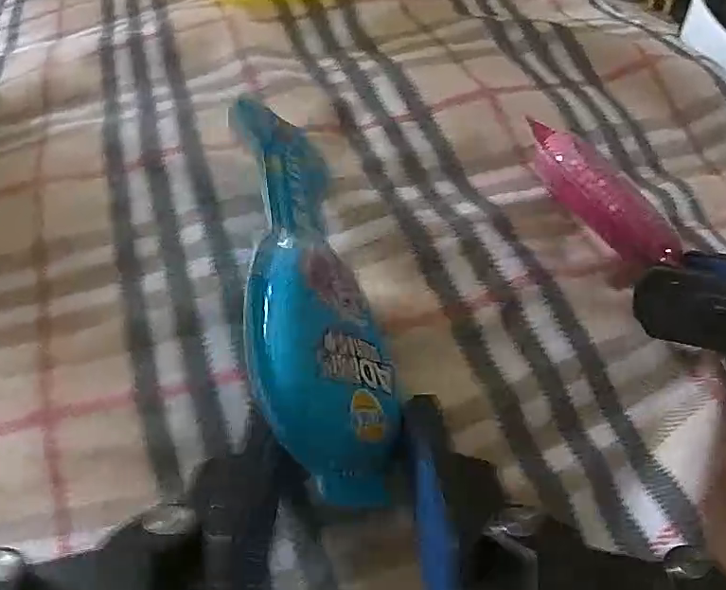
Where along the depth axis is the spot at (143, 36), counting from the camera in inches? Digits only.
8.5
Where along the depth axis is the spot at (300, 107), counting from the camera in inches? Digits only.
7.5
Where along the depth axis is the pink wrapper at pixel (595, 187), counting from the camera in inches? Digits only.
5.4
Where along the depth axis is the blue bowling-pin-shaped wrapper at pixel (307, 320), counting from the camera in inches? Digits only.
4.2
Where along the depth axis is the spot at (416, 66), counting from the camera in inches? Digits only.
8.2
